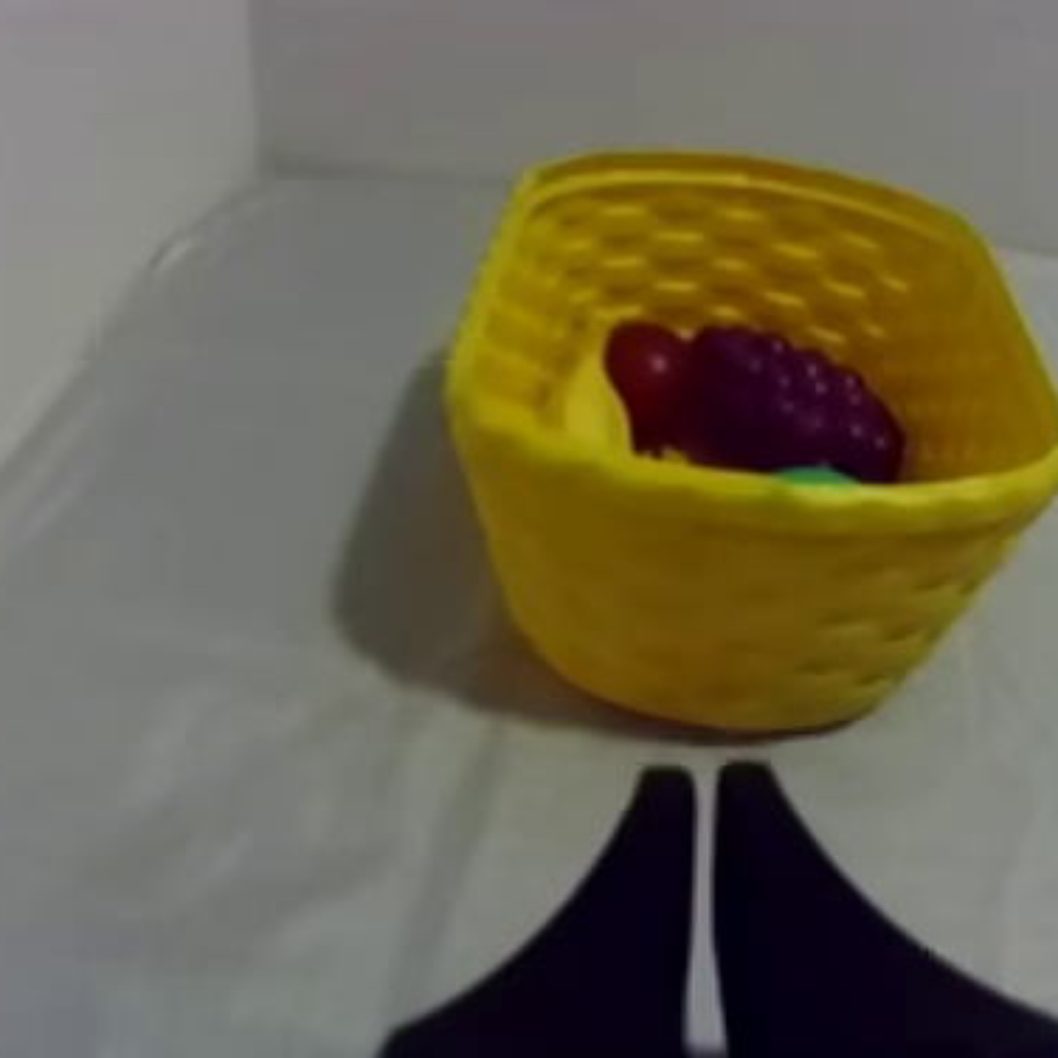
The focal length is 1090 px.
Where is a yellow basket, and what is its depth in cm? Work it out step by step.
Location: (749, 597)
Opposite edges: (448, 376), (1043, 513)
Span in pixels = sqrt((1043 - 448)**2 + (513 - 376)**2) = 611 px
True span ~ 17.6 cm
Distance from the camera = focal length * true span / span in pixels = 1090 * 17.6 / 611 = 31.4 cm
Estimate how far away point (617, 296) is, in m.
0.469
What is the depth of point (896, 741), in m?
0.371
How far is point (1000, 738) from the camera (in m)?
0.374
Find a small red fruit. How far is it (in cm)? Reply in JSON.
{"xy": [645, 370], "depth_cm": 45.2}
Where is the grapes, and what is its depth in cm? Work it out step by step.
Location: (792, 400)
Opposite edges: (613, 387), (891, 412)
Span in pixels = sqrt((891 - 613)**2 + (412 - 387)**2) = 279 px
True span ~ 11.5 cm
Distance from the camera = focal length * true span / span in pixels = 1090 * 11.5 / 279 = 44.9 cm
